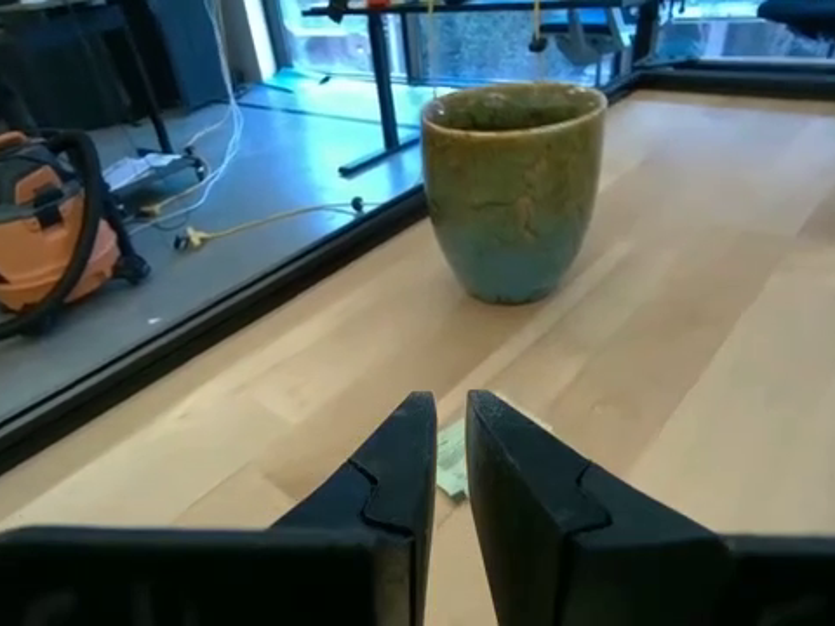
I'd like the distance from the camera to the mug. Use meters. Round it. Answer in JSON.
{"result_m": 0.29}
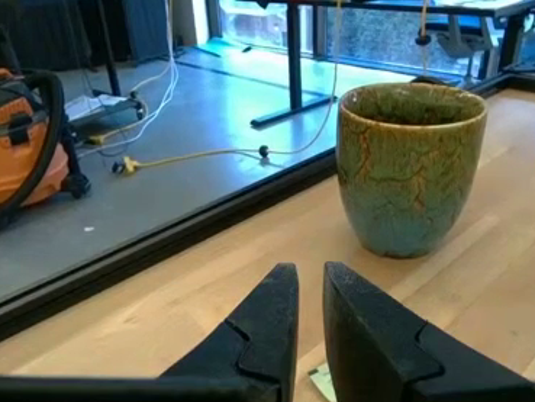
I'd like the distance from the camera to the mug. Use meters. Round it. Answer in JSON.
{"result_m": 0.30}
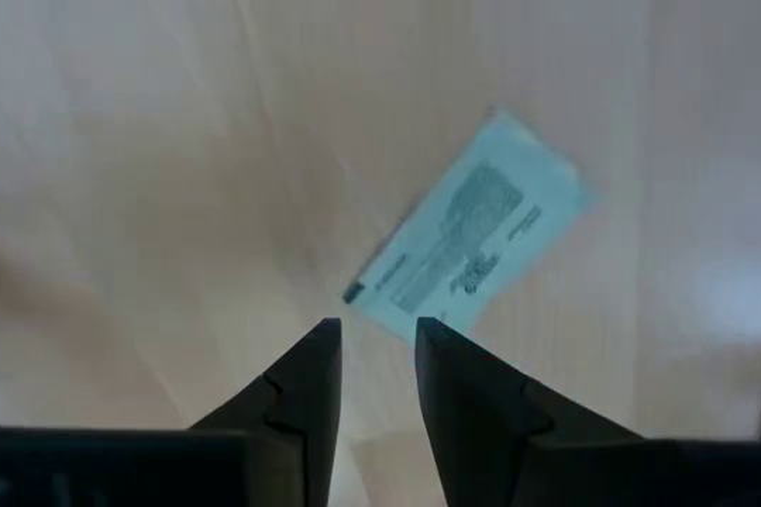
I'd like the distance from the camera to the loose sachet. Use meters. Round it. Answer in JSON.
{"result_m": 0.12}
